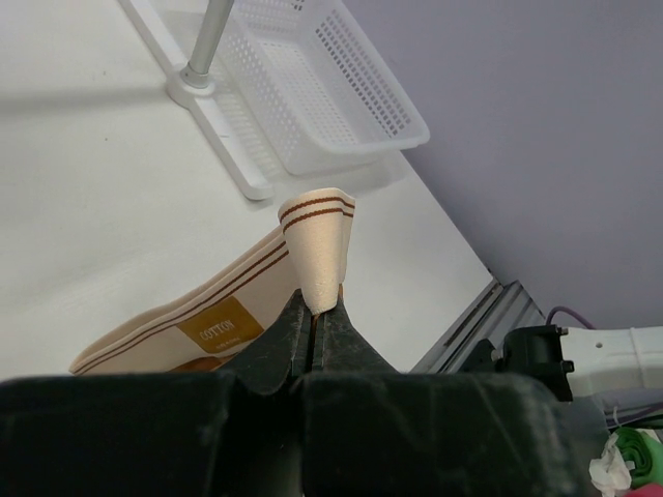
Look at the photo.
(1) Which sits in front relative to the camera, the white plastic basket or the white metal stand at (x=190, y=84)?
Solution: the white metal stand
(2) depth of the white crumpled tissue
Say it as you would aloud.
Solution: sixty-one centimetres
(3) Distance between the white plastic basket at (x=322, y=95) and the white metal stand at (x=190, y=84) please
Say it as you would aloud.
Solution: twenty-six centimetres
